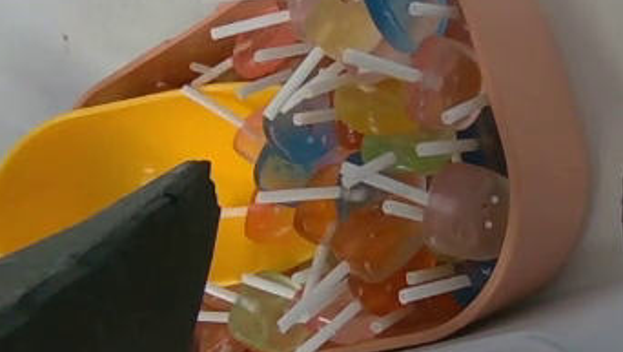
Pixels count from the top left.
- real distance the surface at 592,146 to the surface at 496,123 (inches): 1.8
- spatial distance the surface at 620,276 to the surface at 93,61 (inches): 9.9
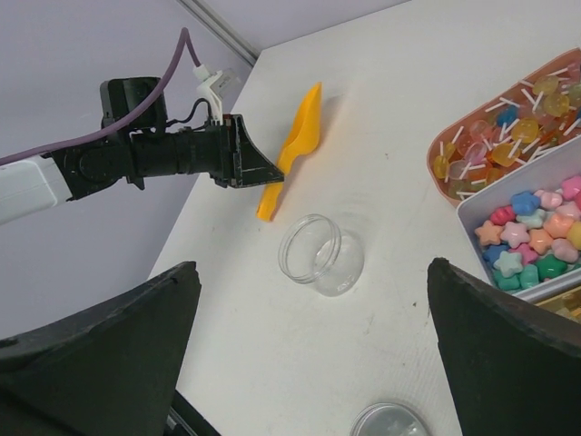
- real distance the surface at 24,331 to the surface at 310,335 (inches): 23.0
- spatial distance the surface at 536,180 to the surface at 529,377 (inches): 12.0
